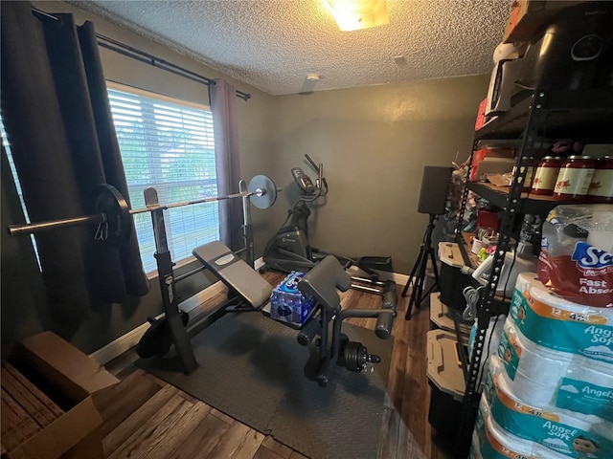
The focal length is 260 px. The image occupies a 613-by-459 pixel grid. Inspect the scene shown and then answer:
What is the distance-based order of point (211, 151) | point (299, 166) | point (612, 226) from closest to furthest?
point (612, 226)
point (211, 151)
point (299, 166)

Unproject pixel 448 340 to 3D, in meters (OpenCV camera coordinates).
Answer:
(0.85, 0.67, 1.53)

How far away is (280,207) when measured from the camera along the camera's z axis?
3.52m

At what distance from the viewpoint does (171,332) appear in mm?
1669

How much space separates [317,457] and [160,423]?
0.86 m

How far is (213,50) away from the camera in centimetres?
197

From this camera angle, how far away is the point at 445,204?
217 centimetres

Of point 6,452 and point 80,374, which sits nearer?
point 6,452

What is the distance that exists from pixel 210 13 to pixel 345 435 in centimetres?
244

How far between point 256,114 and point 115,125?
5.24 feet

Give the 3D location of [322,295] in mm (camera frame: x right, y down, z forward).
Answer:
(86, 358, 1399)

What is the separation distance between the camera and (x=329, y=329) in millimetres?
2090

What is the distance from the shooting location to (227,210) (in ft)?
8.43

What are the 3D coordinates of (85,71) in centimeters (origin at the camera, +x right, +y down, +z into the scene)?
(-125, -90, 145)

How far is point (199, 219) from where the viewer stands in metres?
2.54

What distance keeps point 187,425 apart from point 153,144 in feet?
6.32

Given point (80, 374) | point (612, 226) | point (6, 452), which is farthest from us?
point (80, 374)

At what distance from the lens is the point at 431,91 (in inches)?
98.7

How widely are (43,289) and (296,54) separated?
7.44ft

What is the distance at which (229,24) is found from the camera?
1.57m

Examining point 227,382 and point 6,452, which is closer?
point 6,452

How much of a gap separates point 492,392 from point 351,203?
2.35 metres

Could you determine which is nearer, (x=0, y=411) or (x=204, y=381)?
(x=0, y=411)
